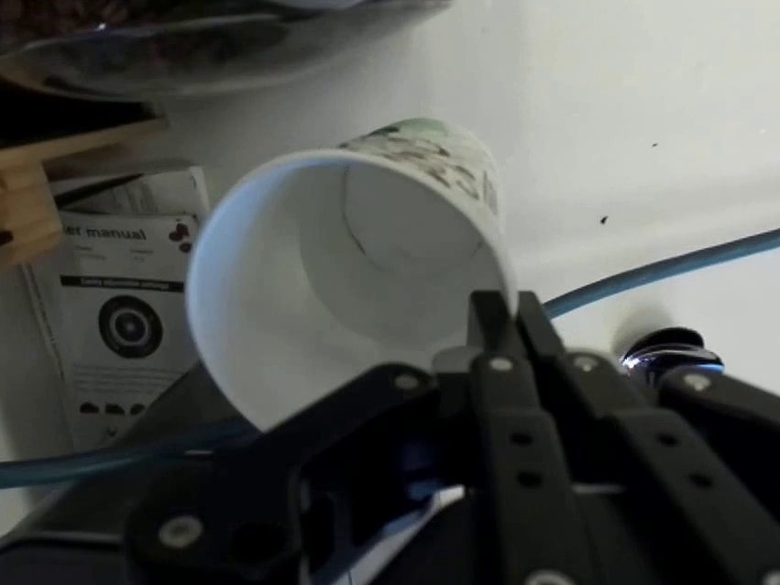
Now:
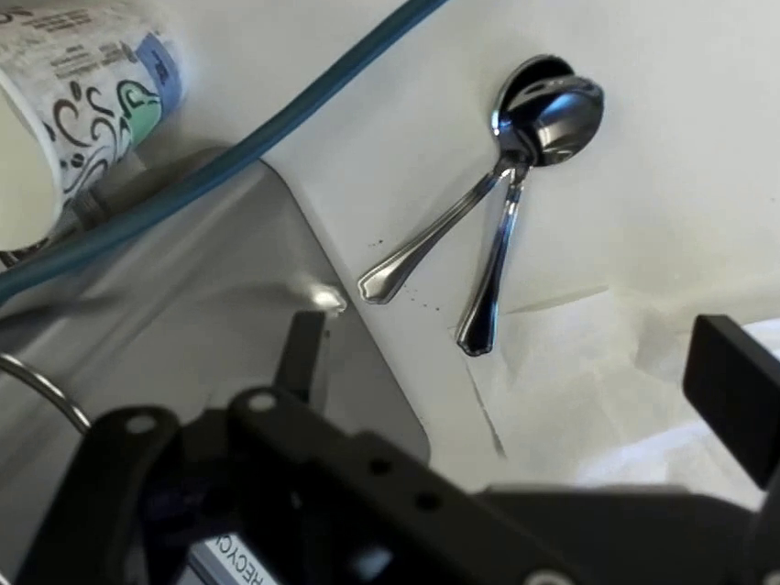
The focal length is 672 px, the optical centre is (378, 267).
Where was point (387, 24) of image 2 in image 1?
[595, 289]
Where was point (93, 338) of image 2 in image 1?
hidden
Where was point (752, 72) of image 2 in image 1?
out of view
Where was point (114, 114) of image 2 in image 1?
hidden
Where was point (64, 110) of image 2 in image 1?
hidden
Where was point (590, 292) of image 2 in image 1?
hidden
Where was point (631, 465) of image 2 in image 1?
out of view
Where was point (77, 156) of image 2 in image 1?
hidden
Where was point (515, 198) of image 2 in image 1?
hidden
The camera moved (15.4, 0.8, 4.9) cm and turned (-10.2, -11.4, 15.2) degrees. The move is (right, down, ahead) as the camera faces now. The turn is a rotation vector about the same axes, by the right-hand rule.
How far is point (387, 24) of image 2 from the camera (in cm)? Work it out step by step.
Same point in image 1: (595, 289)
Lens distortion: small
Without the rotation = (595, 289) rotated by (10.2, 11.4, -15.2) degrees = (741, 83)
Shift in x = 741 - 387 = 354 px
Pixels from centre = 741 - 378 = 363 px
Depth = (focal length * move right - pixels from centre * move ahead) / shift = (672 * 15.4 - 363 * 4.9) / 354 = (10348.8 - 1778.7) / 354 = 8570.1 / 354 = 24.2 cm
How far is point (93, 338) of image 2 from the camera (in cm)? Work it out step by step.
Same point in image 1: hidden, so can't triangulate
Depth by eye ~ 23.1 cm
